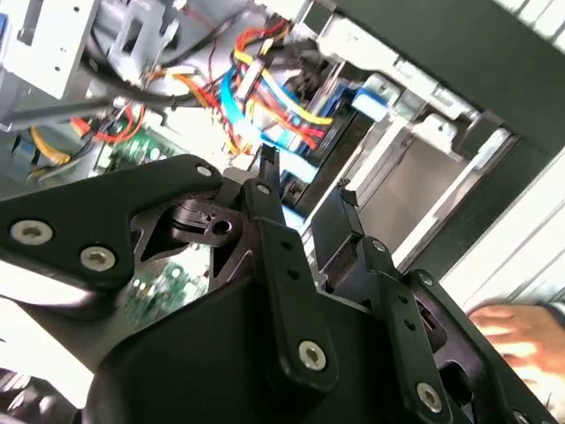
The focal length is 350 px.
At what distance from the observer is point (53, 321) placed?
0.063 metres

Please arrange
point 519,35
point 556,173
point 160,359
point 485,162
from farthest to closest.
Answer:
point 556,173 > point 485,162 > point 519,35 > point 160,359

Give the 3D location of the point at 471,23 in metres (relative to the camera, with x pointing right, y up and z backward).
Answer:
(0.080, 0.079, -0.145)

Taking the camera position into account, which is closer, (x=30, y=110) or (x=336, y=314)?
(x=336, y=314)

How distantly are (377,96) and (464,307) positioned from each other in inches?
12.86

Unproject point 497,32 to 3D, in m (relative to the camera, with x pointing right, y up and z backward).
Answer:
(0.091, 0.075, -0.146)

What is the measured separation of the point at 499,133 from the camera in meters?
0.166

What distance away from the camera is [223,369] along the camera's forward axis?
0.061 meters

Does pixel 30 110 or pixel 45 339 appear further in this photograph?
pixel 30 110

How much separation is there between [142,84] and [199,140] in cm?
7.9

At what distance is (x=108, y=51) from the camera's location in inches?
12.12

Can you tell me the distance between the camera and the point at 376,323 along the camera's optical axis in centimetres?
8.9

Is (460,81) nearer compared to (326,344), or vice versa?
(326,344)

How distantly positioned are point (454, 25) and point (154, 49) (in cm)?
21.1

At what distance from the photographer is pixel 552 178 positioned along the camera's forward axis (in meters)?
0.337

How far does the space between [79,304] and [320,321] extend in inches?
1.81

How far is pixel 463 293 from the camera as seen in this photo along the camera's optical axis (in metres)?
0.392

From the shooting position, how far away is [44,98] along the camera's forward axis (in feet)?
0.726

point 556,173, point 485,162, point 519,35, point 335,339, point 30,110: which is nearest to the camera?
point 335,339

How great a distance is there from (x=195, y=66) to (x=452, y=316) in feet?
0.978

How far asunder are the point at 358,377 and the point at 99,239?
0.196 feet

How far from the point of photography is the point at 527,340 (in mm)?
357

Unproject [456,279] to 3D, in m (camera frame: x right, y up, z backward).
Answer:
(0.196, -0.077, -0.387)
